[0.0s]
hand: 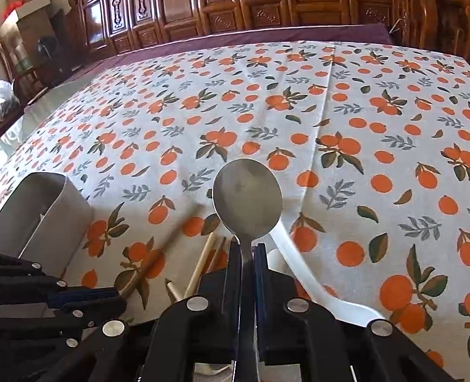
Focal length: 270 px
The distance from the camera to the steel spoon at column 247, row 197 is 14.4 cm.
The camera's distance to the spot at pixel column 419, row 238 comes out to 17.0 cm.
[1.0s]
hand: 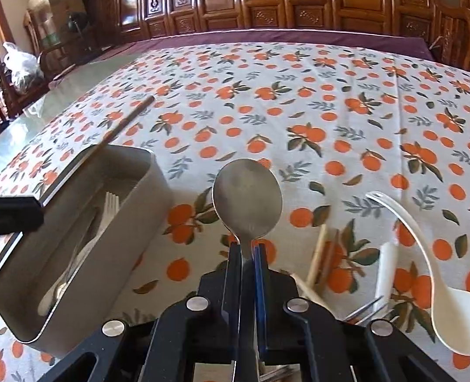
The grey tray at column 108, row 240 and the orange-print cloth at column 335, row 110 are 30.9 cm apart.
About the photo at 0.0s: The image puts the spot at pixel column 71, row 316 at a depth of 13.8 cm.
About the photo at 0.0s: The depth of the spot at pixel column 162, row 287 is 19.7 cm.
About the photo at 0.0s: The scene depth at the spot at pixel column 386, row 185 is 21.1 cm.
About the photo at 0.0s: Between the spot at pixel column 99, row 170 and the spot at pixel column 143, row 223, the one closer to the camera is the spot at pixel column 143, row 223.
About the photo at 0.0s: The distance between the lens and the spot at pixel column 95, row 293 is 17.3 cm.
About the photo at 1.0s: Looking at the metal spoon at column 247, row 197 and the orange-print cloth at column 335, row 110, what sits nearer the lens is the metal spoon.
